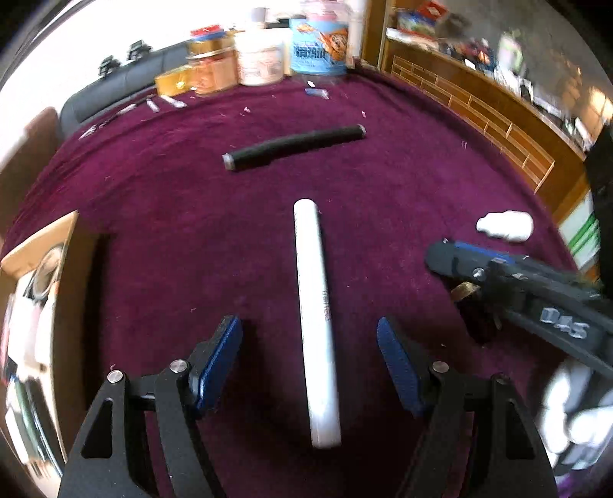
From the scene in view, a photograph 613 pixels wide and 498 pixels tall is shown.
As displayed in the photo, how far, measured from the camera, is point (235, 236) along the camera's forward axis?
0.500 ft

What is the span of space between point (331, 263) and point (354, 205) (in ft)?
0.18

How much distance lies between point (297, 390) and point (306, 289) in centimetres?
5.3

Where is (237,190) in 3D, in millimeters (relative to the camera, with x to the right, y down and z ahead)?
(-55, -54, 176)

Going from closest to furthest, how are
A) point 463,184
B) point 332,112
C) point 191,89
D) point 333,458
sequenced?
point 333,458 < point 463,184 < point 332,112 < point 191,89

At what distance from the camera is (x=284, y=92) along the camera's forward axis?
29.3 cm

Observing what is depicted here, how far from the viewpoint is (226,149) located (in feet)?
0.68

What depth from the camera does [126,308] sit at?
0.12 meters

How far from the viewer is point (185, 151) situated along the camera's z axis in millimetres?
209

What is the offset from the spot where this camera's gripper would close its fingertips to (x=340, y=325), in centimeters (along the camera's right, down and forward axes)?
(1.8, 0.2, -0.7)

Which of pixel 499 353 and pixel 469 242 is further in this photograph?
pixel 469 242

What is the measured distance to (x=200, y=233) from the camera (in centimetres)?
15.3

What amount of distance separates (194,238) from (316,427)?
0.14m

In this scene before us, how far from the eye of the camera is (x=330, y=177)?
186mm

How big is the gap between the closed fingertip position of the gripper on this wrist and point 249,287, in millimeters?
38

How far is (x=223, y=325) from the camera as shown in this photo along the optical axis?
9.9 centimetres

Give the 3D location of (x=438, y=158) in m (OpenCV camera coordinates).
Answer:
(0.147, -0.113, 0.217)

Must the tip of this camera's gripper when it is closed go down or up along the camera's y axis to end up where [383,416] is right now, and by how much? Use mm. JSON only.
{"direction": "down", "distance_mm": 47}

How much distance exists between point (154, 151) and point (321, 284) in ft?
0.83

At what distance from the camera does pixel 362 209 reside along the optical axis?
16.9cm

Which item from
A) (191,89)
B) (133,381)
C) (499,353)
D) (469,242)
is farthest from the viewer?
(191,89)

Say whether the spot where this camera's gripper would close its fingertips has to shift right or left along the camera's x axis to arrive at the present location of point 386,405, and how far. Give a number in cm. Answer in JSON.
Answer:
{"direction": "right", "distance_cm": 4.1}

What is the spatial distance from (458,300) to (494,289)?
0.110ft

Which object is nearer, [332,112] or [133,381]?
[133,381]

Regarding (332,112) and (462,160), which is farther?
(332,112)

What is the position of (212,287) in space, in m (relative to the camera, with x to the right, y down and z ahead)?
(-0.057, 0.017, 0.132)

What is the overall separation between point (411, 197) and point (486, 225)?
2.84 inches
